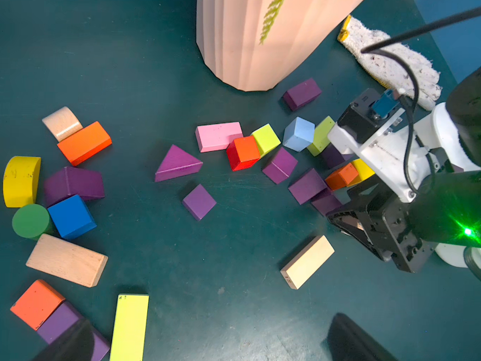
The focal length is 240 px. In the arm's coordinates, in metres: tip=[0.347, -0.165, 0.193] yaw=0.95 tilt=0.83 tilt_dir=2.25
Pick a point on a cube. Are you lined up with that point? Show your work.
Cube: at (199, 201)
Where the gripper would land if it went straight down: (164, 290)
Error right in the image ≈ 0.033 m
Error up in the image ≈ 0.090 m
Image right, in the arm's axes = (cos(yaw), sin(yaw)) = (cos(0.95), sin(0.95)) = (0.582, 0.813)
Image up, in the arm's axes = (-sin(yaw), cos(yaw)) = (-0.813, 0.582)
Move = error right × image right + error up × image up = 0.033 × (0.582, 0.813) + 0.090 × (-0.813, 0.582) = (-0.054, 0.079) m
New position = tip + move = (0.347, -0.165) + (-0.054, 0.079) = (0.293, -0.086) m
Distance to move = √((-0.054)² + 0.079²) = 0.096 m
Lined up (within 0.02 m)? 0.096 ≥ 0.02, so no
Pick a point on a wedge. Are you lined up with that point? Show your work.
Wedge: at (178, 163)
Where the gripper would land if it went straight down: (164, 290)
Error right in the image ≈ 0.004 m
Error up in the image ≈ 0.126 m
Image right, in the arm's axes = (cos(yaw), sin(yaw)) = (cos(0.95), sin(0.95)) = (0.582, 0.813)
Image up, in the arm's axes = (-sin(yaw), cos(yaw)) = (-0.813, 0.582)
Move = error right × image right + error up × image up = 0.004 × (0.582, 0.813) + 0.126 × (-0.813, 0.582) = (-0.100, 0.077) m
New position = tip + move = (0.347, -0.165) + (-0.100, 0.077) = (0.247, -0.088) m
Distance to move = √((-0.100)² + 0.077²) = 0.126 m
Lined up (within 0.02 m)? 0.126 ≥ 0.02, so no
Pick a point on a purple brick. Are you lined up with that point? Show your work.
Purple brick: at (61, 320)
Where the gripper would land if it went straight down: (164, 290)
Error right in the image ≈ -0.094 m
Error up in the image ≈ -0.019 m
Image right, in the arm's axes = (cos(yaw), sin(yaw)) = (cos(0.95), sin(0.95)) = (0.582, 0.813)
Image up, in the arm's axes = (-sin(yaw), cos(yaw)) = (-0.813, 0.582)
Move = error right × image right + error up × image up = -0.094 × (0.582, 0.813) + (-0.019) × (-0.813, 0.582) = (-0.039, -0.087) m
New position = tip + move = (0.347, -0.165) + (-0.039, -0.087) = (0.308, -0.252) m
Distance to move = √((-0.039)² + (-0.087)²) = 0.095 m
Lined up (within 0.02 m)? 0.095 ≥ 0.02, so no
